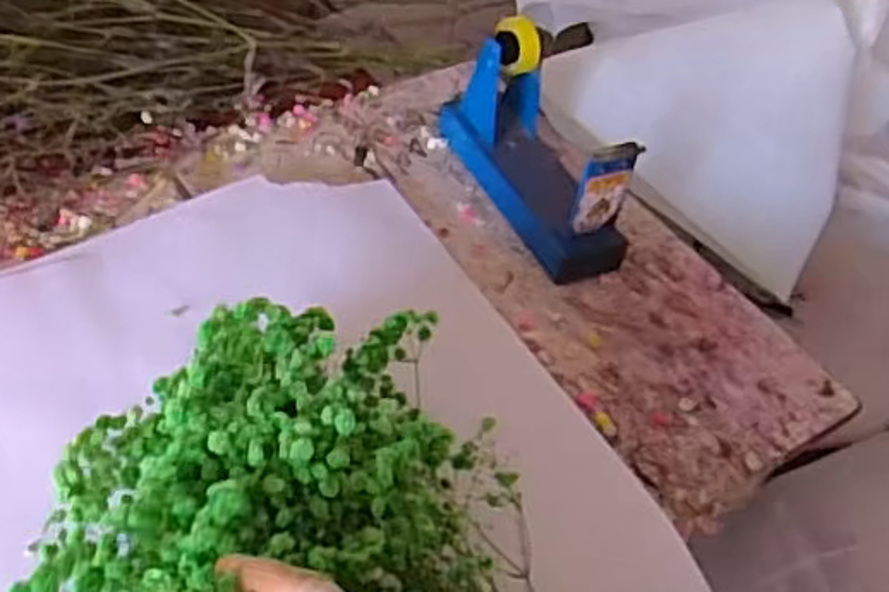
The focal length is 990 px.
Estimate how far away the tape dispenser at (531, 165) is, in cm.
78.5
